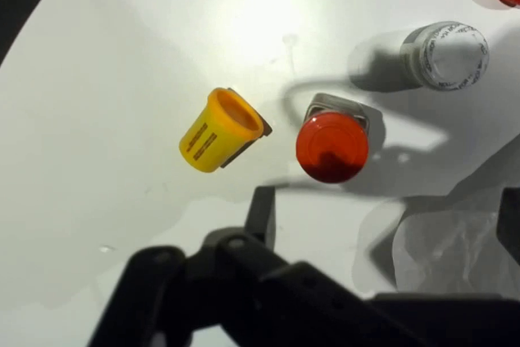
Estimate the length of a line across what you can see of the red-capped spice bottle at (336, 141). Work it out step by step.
True size ~ 4.2 cm
Endpoints: (299, 131), (368, 150)
Size in pixels = sqrt((368 - 299)**2 + (150 - 131)**2) = 72 px
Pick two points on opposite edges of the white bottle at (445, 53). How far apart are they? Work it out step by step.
True size ~ 4.4 cm
Endpoints: (435, 23), (458, 89)
Size in pixels = sqrt((458 - 435)**2 + (89 - 23)**2) = 70 px
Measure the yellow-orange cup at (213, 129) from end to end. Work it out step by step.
True size ~ 6.8 cm
Endpoints: (181, 154), (248, 104)
Size in pixels = sqrt((248 - 181)**2 + (154 - 104)**2) = 84 px
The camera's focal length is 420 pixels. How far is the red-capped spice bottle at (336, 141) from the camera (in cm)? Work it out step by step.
Distance = focal length * true size / size in pixels = 420 * 4.2 / 72 = 24.5 cm
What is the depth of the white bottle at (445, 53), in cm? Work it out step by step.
Distance = focal length * true size / size in pixels = 420 * 4.4 / 70 = 26.4 cm
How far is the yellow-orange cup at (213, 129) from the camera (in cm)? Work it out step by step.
Distance = focal length * true size / size in pixels = 420 * 6.8 / 84 = 34.0 cm
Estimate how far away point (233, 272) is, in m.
0.105
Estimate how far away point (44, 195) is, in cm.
38.6
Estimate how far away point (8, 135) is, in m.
0.377
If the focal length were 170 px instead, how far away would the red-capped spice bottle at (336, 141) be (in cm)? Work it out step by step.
Distance = focal length * true size / size in pixels = 170 * 4.2 / 72 = 9.9 cm
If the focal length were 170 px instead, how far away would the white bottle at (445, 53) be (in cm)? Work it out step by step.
Distance = focal length * true size / size in pixels = 170 * 4.4 / 70 = 10.7 cm
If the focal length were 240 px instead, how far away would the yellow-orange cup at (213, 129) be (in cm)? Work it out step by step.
Distance = focal length * true size / size in pixels = 240 * 6.8 / 84 = 19.4 cm
